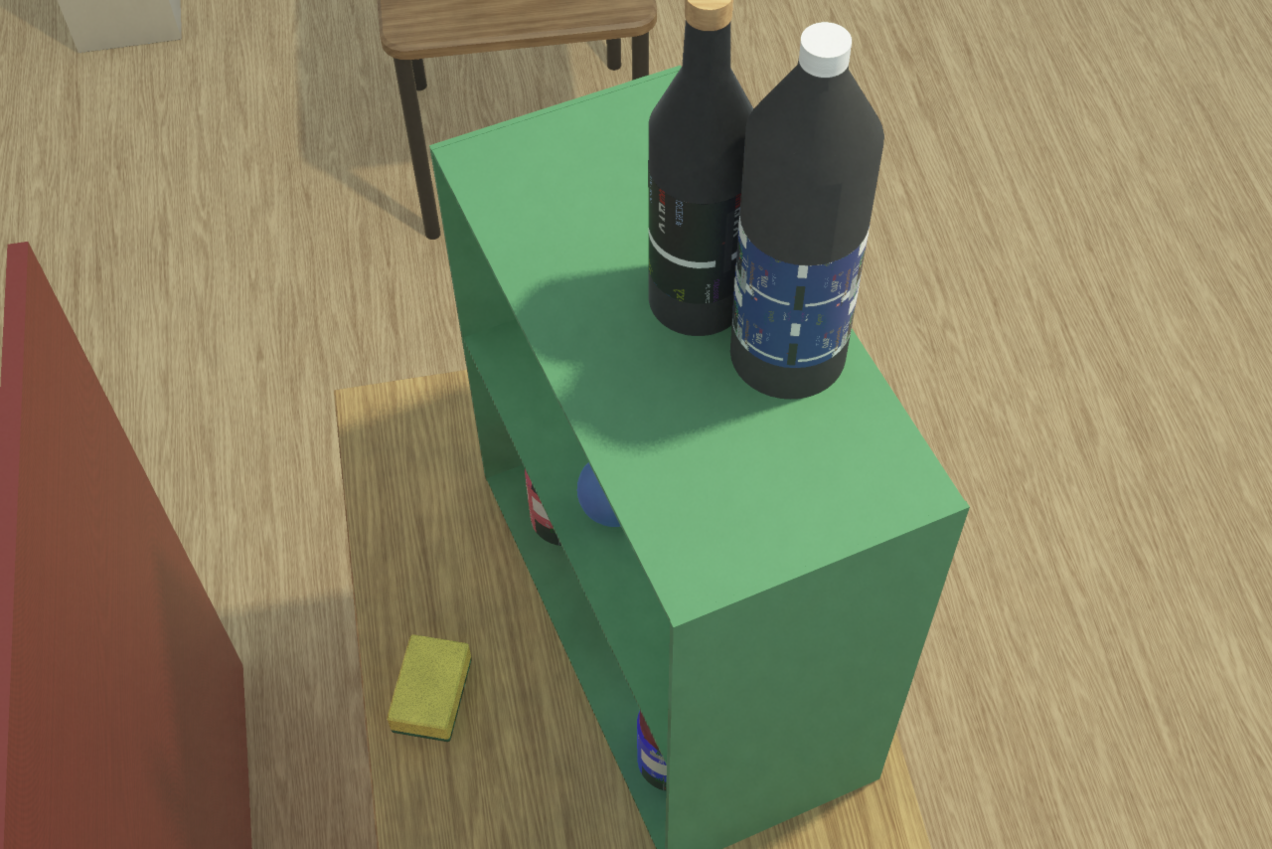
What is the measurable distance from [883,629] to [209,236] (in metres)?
1.930

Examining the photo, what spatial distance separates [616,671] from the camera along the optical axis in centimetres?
160.5

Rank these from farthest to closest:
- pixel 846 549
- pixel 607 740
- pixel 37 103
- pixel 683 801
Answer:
pixel 37 103, pixel 607 740, pixel 683 801, pixel 846 549

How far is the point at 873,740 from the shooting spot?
143.7cm

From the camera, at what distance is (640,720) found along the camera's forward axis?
4.781ft

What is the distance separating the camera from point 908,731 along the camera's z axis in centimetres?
228.3

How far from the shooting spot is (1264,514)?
8.142ft

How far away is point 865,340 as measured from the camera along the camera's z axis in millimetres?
2679

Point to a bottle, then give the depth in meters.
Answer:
(804, 221), 0.996 meters

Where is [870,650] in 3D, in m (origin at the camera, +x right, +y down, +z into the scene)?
(0.187, 0.181, 1.250)

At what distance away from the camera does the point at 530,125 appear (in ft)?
4.327

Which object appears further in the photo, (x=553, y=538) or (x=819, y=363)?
(x=553, y=538)

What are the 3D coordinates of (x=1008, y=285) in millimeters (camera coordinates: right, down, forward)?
(653, -243, 2743)

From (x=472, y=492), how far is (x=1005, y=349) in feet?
4.113

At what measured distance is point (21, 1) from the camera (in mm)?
3172

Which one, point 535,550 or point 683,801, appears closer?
point 683,801

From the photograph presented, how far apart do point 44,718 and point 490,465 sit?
550 mm

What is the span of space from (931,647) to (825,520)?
1.320 meters
